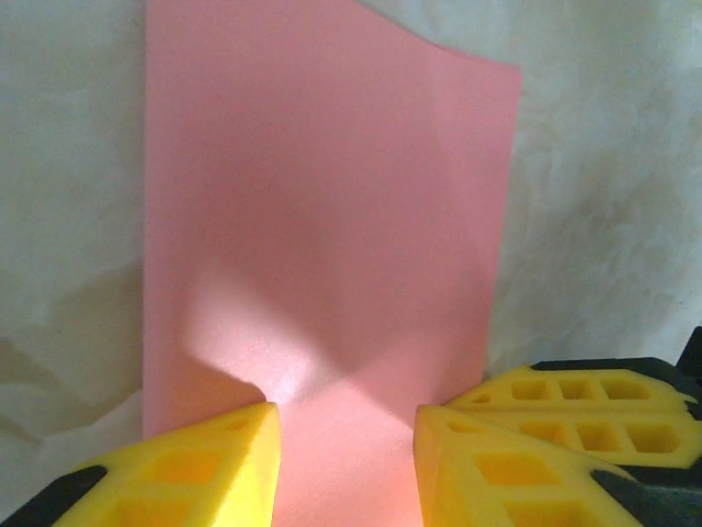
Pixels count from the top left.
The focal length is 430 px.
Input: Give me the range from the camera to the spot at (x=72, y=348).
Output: About 7 cm.
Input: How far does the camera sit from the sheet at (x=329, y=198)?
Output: The sheet at (x=329, y=198) sits about 9 cm away.
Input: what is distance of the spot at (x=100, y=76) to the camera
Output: Close to 7 cm.
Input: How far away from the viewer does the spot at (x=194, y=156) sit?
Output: The depth is 8 cm.
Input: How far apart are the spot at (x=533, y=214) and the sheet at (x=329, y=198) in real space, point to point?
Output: About 7 cm.
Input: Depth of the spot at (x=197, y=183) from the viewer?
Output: About 8 cm from the camera.
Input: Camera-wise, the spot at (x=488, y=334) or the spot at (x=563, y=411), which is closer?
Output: Closer: the spot at (x=563, y=411)
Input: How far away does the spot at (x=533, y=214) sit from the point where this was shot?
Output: Approximately 13 cm.
